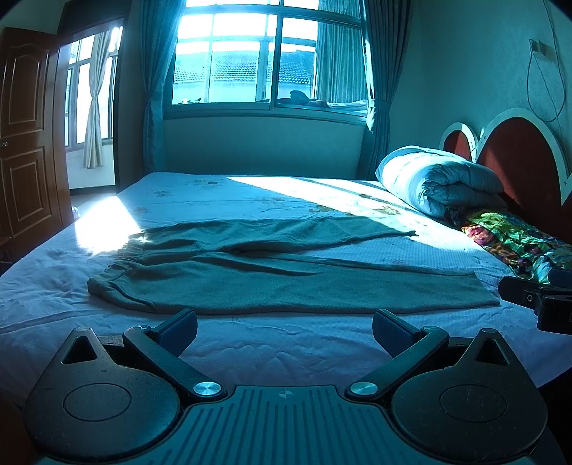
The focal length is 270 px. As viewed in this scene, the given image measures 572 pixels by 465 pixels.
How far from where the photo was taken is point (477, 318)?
1.376 feet

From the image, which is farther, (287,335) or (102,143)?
(102,143)

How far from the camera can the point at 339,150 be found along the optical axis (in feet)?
6.48

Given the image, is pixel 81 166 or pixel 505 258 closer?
pixel 505 258

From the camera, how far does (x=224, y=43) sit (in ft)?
5.64

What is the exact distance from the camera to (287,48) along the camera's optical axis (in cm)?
213.7

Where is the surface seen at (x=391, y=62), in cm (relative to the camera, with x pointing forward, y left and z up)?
(161.4, -82.6, 146.1)

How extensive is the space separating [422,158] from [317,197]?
547mm

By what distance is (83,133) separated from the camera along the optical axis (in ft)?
9.33

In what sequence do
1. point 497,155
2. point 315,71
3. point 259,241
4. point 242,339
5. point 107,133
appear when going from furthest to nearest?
point 107,133
point 315,71
point 497,155
point 259,241
point 242,339

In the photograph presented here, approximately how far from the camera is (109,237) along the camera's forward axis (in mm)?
651

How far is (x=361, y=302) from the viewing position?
18.54 inches

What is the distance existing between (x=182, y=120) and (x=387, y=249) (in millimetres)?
1736

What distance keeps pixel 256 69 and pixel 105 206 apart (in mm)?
1720

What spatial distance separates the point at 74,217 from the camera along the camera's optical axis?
7.092ft

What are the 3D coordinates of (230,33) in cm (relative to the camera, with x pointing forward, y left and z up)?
(167.9, 47.3, 180.6)

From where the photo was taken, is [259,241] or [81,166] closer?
[259,241]

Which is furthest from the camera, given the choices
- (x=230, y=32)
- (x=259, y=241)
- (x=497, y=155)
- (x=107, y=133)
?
(x=107, y=133)

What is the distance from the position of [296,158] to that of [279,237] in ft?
4.70

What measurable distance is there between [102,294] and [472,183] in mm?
1368

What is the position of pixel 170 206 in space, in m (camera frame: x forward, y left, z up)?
(0.929, 0.434, 0.156)

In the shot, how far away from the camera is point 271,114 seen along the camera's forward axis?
71.91 inches

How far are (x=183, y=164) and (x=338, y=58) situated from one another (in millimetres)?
1898
